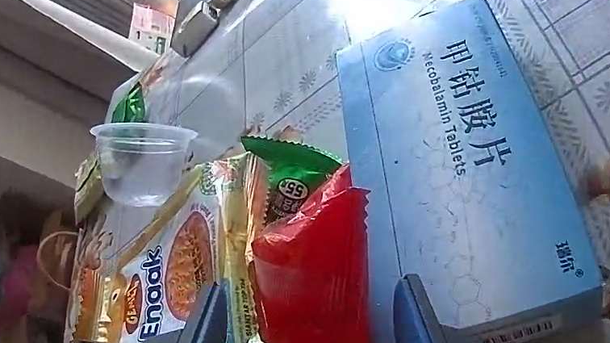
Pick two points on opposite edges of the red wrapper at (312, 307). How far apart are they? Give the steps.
Real size ≈ 2.9 cm
Edges: (258, 308), (368, 306)
Apparent size = sqrt((368 - 258)^2 + (308 - 306)^2) = 110 px
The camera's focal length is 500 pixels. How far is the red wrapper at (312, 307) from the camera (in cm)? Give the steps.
Depth = focal length * real size / apparent size = 500 * 2.9 / 110 = 13.2 cm
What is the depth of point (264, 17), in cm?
39.8
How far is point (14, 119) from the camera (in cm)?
112.3
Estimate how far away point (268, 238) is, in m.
0.13
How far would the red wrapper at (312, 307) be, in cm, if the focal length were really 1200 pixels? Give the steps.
Depth = focal length * real size / apparent size = 1200 * 2.9 / 110 = 31.6 cm
